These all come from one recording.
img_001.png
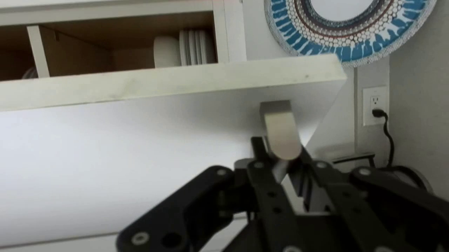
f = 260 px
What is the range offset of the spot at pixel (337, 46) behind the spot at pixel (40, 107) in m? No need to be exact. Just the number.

0.59

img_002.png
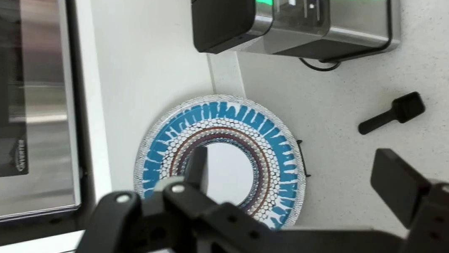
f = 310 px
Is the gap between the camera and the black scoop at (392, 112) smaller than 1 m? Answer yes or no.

Yes.

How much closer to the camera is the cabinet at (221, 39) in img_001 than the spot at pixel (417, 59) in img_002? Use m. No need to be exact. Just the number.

0.10

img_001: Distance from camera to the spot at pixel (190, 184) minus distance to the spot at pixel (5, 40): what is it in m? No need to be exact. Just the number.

-0.37

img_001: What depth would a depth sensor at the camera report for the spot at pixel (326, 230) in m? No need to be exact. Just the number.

0.09

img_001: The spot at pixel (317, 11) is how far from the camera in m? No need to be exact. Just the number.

0.73

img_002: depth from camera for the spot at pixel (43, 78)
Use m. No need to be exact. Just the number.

0.39

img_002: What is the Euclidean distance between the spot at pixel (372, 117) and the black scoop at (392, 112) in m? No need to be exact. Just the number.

0.06

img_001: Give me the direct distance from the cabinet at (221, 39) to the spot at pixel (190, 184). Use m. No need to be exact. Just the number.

0.37

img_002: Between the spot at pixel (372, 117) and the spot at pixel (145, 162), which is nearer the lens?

spot at pixel (372, 117)

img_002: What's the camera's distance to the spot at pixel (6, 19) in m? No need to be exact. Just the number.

0.39

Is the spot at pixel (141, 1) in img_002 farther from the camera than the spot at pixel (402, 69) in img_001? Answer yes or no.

Yes.

